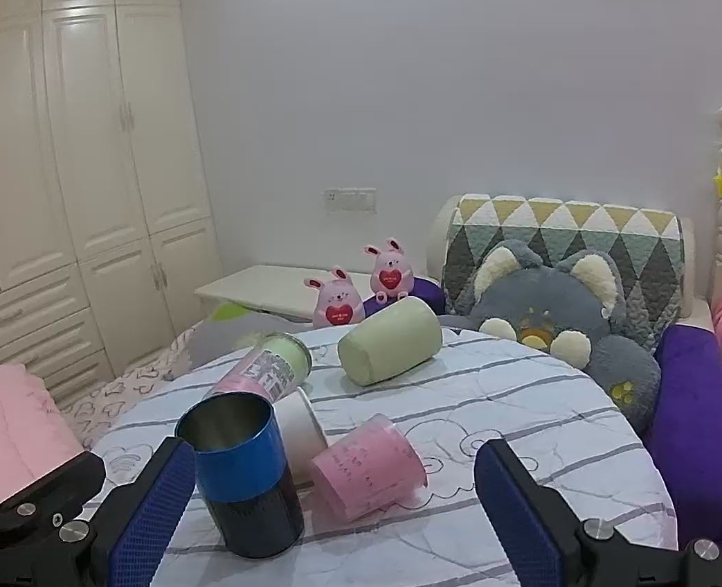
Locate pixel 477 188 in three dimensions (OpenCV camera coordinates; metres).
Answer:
(0.364, -0.330, 1.276)

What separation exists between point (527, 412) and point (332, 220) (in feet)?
4.53

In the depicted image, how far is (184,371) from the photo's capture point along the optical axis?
1336 mm

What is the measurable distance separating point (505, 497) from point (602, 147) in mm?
1194

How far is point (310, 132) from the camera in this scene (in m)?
1.59

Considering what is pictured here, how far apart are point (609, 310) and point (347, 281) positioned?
1.944 feet

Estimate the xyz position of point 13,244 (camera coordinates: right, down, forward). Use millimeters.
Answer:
(-1439, -247, 1341)

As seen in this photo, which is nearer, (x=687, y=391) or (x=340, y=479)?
(x=340, y=479)

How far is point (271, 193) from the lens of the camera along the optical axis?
1.84 meters

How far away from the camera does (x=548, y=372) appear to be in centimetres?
43.9

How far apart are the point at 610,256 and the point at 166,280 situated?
1.91 m

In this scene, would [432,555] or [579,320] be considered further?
[579,320]

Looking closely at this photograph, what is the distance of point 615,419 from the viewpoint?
13.73 inches

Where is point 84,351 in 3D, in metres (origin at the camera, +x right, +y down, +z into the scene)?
(-1.263, 0.240, 1.644)

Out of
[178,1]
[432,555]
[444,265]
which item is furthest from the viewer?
[178,1]

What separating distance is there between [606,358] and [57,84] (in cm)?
223.4

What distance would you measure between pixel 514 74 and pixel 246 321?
1.16 m

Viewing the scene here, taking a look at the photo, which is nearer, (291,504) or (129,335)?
(291,504)

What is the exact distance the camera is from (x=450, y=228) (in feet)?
3.91

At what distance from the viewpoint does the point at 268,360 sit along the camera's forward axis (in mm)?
416

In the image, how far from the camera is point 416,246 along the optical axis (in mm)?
1482

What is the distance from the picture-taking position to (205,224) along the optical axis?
213.5 cm

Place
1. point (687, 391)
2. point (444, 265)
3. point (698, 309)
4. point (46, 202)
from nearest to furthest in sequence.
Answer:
point (687, 391), point (698, 309), point (444, 265), point (46, 202)
